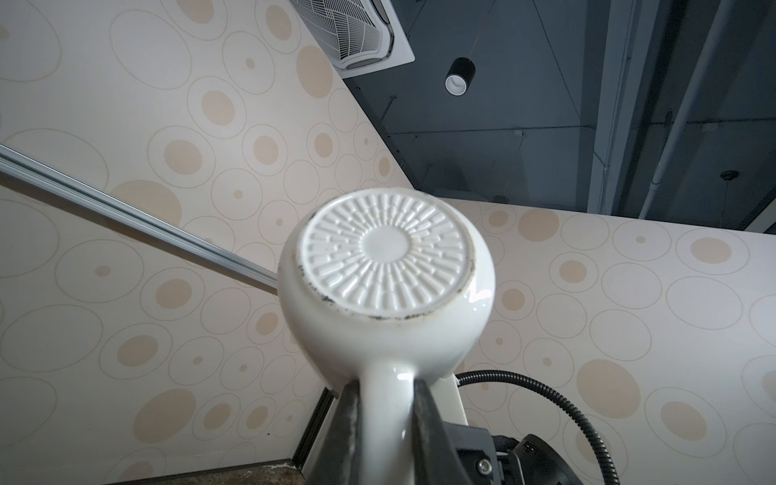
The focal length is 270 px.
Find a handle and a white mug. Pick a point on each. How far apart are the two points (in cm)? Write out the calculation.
Handle: at (386, 379), depth ≈ 7.9 cm
White mug: at (386, 278), depth ≈ 9.0 cm
Gap across the image ≈ 2.6 cm
Depth gap = 9.0 - 7.9 = 1.1 cm
Straight-line distance = sqrt(gap across the image^2 + depth gap^2) = sqrt(2.6^2 + 1.1^2) = 2.8 cm
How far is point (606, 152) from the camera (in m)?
2.392
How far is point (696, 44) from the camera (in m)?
1.851
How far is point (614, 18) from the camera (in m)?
1.675
